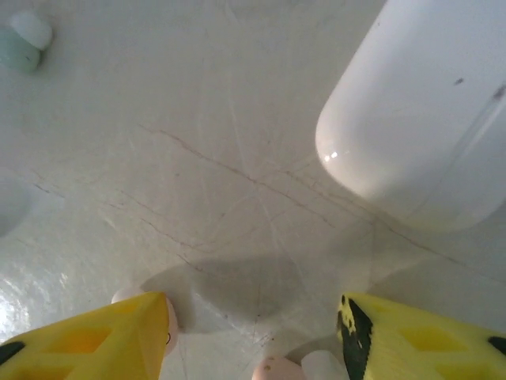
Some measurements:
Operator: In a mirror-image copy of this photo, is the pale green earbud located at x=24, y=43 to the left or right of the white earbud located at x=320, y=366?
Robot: Right.
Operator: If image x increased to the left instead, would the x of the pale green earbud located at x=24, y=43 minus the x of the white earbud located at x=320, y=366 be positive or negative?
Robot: Positive.
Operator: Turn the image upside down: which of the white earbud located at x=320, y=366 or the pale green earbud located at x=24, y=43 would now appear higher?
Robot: The white earbud.
